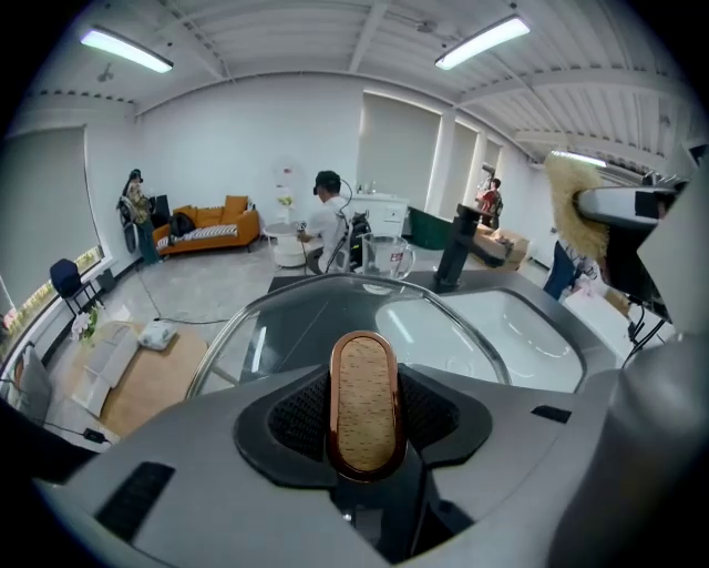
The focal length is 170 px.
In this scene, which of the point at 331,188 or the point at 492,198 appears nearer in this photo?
the point at 331,188

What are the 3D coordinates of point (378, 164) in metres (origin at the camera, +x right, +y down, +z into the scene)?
(0.312, -1.971, 2.486)

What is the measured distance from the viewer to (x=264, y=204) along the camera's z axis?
235.3 centimetres

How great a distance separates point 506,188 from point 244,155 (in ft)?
18.194

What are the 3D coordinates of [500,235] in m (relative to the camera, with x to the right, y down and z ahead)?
(2.570, -0.856, 2.510)

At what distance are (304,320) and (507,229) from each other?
18.396 feet

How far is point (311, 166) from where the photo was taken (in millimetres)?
2238

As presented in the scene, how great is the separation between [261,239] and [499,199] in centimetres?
484.1

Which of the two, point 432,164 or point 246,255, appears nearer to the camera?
point 246,255

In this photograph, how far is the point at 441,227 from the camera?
2682 millimetres

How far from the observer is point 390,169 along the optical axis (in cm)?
256.8

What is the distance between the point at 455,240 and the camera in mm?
328

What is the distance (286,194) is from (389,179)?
1.734 meters

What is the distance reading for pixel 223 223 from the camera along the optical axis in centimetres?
208.6

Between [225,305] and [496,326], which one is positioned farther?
[225,305]

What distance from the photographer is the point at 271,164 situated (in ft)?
6.801

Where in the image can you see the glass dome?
(300, 321)

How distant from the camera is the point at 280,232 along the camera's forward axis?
5.319ft
